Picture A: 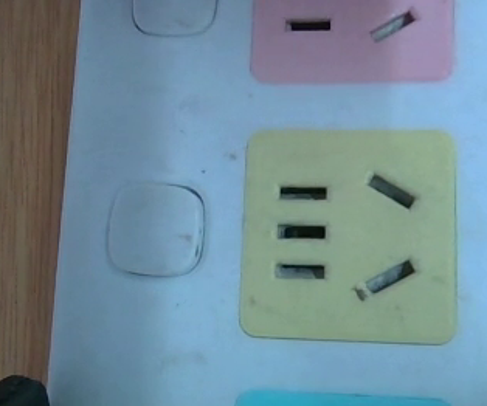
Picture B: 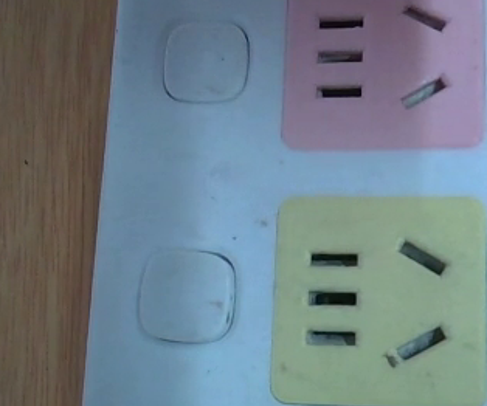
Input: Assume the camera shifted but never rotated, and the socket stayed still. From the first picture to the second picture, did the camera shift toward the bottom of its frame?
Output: no
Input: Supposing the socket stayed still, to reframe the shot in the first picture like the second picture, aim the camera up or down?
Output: up
